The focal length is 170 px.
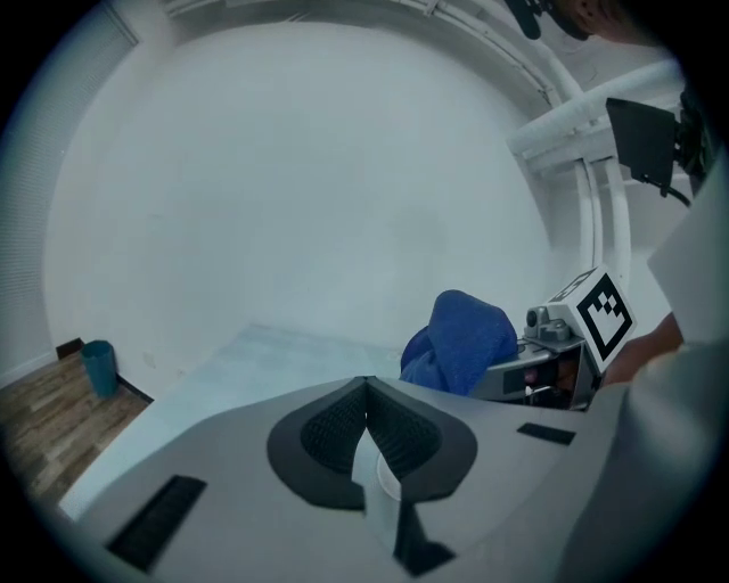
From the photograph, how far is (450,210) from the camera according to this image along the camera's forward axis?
62.7 centimetres

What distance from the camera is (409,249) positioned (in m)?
0.62

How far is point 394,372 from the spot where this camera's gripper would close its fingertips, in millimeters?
413

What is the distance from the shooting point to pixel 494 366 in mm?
119

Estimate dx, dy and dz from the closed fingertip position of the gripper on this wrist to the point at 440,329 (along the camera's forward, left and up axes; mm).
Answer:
(44, -64, 18)

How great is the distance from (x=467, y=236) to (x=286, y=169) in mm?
759

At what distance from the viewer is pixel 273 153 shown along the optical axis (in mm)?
480

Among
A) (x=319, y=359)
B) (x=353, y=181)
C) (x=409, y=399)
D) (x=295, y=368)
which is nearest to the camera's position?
(x=409, y=399)

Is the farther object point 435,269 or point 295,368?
point 435,269

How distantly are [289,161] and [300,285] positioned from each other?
45.1 centimetres

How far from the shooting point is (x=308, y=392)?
8.0cm

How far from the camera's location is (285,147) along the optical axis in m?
0.48

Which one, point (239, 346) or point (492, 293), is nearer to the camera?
point (239, 346)

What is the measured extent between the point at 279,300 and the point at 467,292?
75.4 centimetres

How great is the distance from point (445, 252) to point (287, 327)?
2.184 feet

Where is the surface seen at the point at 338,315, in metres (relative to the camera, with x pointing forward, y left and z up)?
(0.598, 0.090, -0.085)

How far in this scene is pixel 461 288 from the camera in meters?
0.68

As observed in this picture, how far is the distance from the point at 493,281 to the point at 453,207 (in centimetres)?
40.1

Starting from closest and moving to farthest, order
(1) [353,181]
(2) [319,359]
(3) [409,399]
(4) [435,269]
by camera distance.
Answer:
(3) [409,399]
(2) [319,359]
(1) [353,181]
(4) [435,269]

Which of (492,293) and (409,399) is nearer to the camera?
(409,399)

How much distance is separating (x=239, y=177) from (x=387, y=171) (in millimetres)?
545

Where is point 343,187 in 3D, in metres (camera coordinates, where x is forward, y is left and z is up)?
(0.545, 0.074, 0.367)

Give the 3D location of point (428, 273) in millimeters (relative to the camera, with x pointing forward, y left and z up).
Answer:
(643, -250, 71)

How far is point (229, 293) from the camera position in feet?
1.69

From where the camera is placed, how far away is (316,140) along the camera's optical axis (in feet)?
1.64

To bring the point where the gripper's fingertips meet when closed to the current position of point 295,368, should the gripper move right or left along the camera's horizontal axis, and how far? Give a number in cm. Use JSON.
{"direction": "left", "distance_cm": 17.2}

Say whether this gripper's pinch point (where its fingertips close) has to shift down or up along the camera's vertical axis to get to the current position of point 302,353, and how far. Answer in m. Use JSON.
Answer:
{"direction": "down", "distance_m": 0.118}
